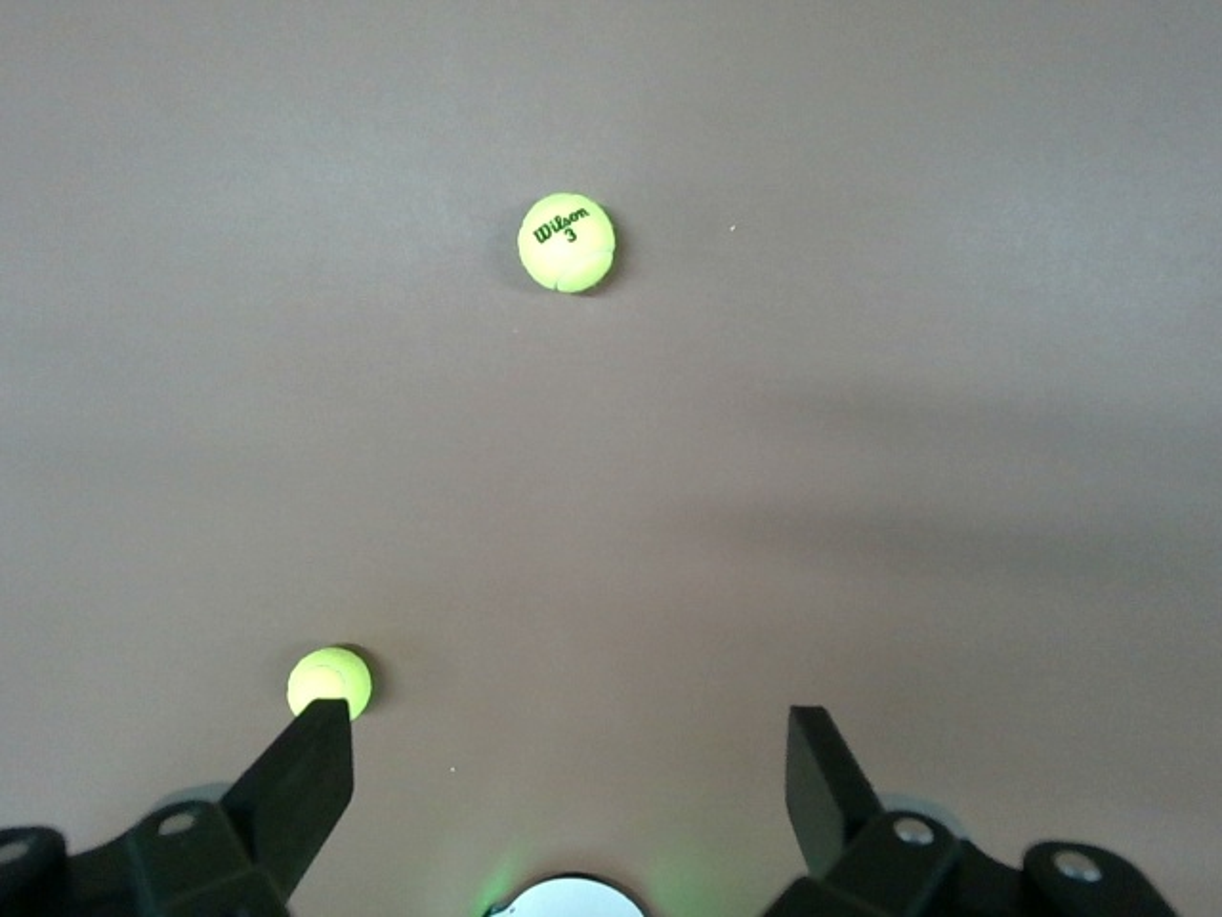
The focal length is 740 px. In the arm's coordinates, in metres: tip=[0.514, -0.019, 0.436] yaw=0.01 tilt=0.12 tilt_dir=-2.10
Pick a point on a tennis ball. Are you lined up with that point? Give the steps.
Tennis ball: pixel (566, 237)
Going straight down, the gripper lands at: (638, 437)
Gap right in the picture: about -0.046 m
Gap up in the picture: about 0.149 m
Picture right, in the arm's axes = (cos(yaw), sin(yaw)) = (cos(0.01), sin(0.01)) = (1.000, 0.010)
Picture up, in the arm's axes = (-sin(yaw), cos(yaw)) = (-0.010, 1.000)
Move = gap right * picture right + gap up * picture up = -0.046 * (1.000, 0.010) + 0.149 * (-0.010, 1.000) = (-0.047, 0.149) m
Goal = tip + move = (0.514, -0.019) + (-0.047, 0.149) = (0.467, 0.130) m
Length of the move = sqrt((-0.047)^2 + 0.149^2) = 0.156 m
Lined up (within 0.02 m)? 0.156 >= 0.02, so no
